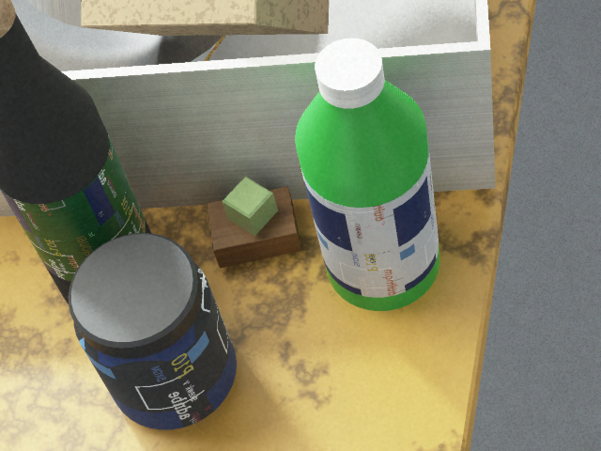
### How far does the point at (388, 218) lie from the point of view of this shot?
Maybe 63.9 centimeters.

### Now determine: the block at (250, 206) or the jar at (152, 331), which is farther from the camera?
The block sits farther back.

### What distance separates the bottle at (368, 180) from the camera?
Maybe 61.3 centimeters.

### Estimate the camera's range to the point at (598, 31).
195.6 centimeters or so.

